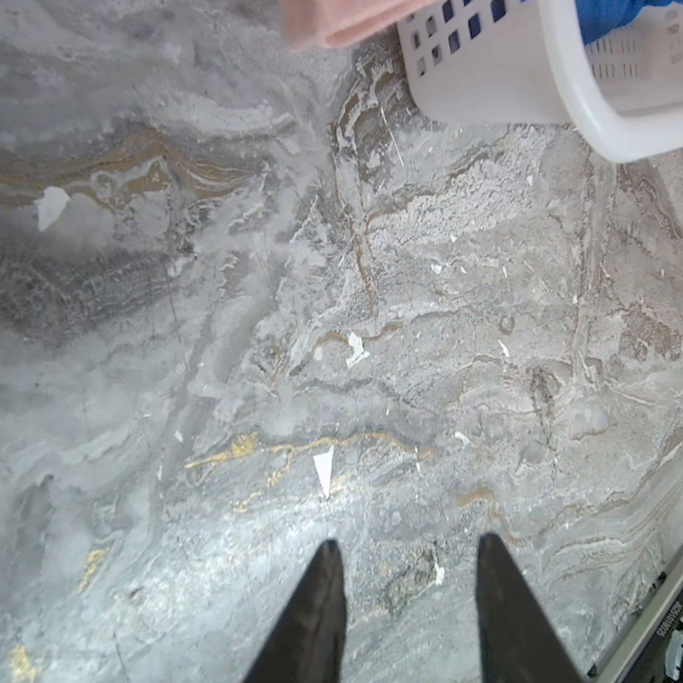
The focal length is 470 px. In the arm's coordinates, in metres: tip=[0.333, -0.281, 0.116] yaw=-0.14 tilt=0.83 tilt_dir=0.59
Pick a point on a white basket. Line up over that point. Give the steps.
White basket: at (504, 77)
Going straight down, the gripper lands at: (228, 452)
Offset right in the image ~ 0.074 m
Offset up in the image ~ 0.130 m
Image right, in the arm's axes = (cos(yaw), sin(yaw)) = (cos(-0.14), sin(-0.14)) = (0.990, -0.140)
Image up, in the arm's axes = (-sin(yaw), cos(yaw)) = (0.140, 0.990)
Move = offset right * image right + offset up * image up = 0.074 * (0.990, -0.140) + 0.130 * (0.140, 0.990) = (0.091, 0.118) m
Target = tip + move = (0.333, -0.281) + (0.091, 0.118) = (0.424, -0.163) m
Length of the move = sqrt(0.091**2 + 0.118**2) = 0.149 m
Already lined up (within 0.02 m)? 0.149 >= 0.02, so no
